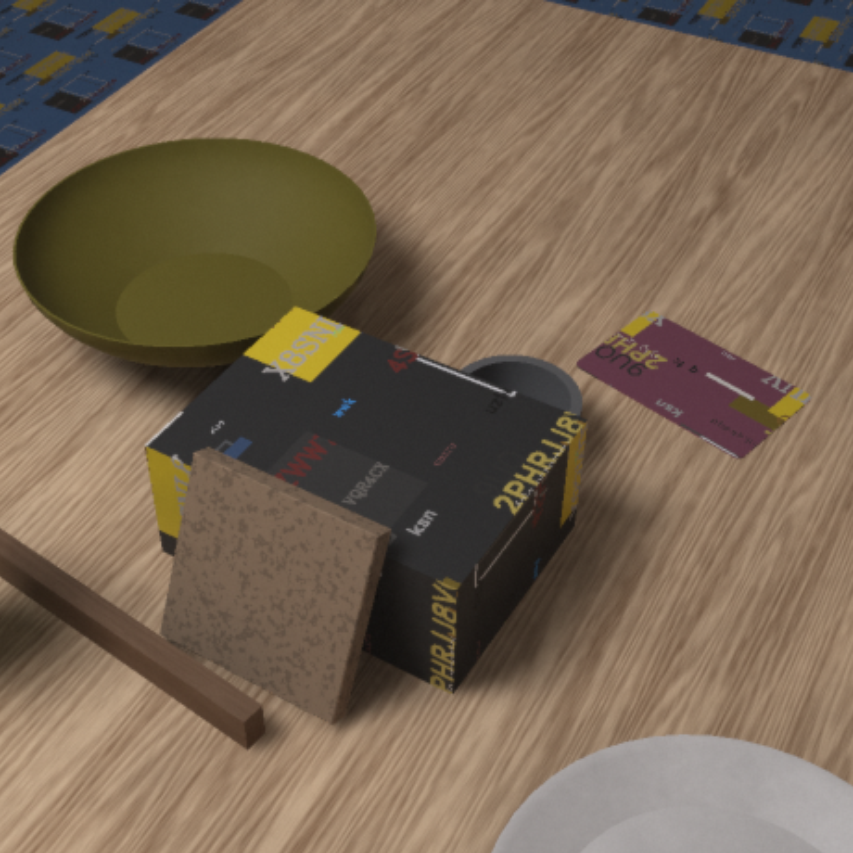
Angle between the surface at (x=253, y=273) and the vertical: 90°
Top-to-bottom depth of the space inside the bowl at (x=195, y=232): 3.9 centimeters
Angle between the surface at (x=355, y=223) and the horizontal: 57°
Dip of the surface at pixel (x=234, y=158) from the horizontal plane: 62°
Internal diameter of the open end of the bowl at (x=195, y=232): 15.5 centimeters
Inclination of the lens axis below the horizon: 42°
